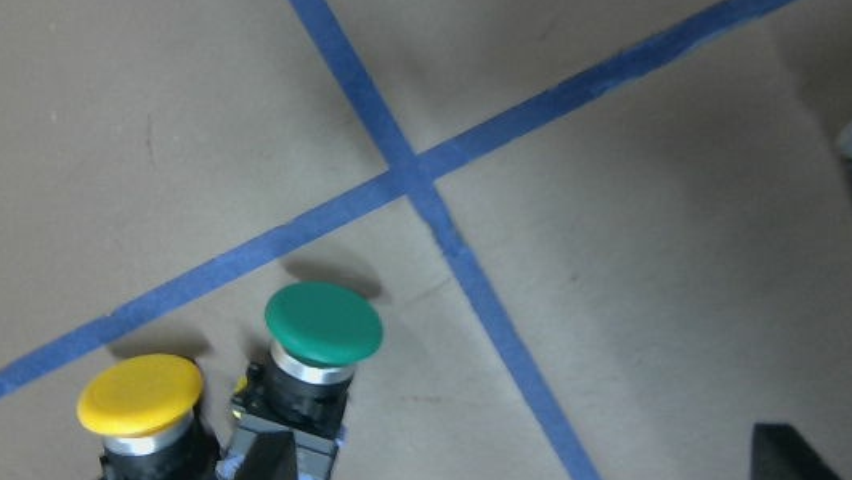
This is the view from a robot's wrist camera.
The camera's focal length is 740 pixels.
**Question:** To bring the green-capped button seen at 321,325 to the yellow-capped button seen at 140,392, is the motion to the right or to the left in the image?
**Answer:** left

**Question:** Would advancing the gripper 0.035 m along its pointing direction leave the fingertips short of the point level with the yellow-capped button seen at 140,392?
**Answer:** yes

